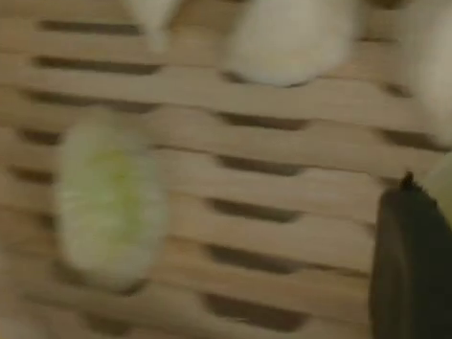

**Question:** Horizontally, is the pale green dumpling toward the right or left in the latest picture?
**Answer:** left

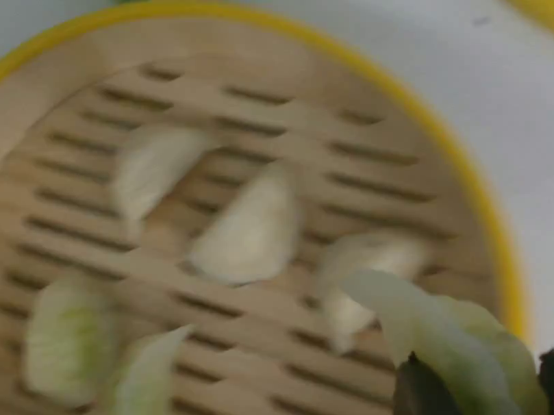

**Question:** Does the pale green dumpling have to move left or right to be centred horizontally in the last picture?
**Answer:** right

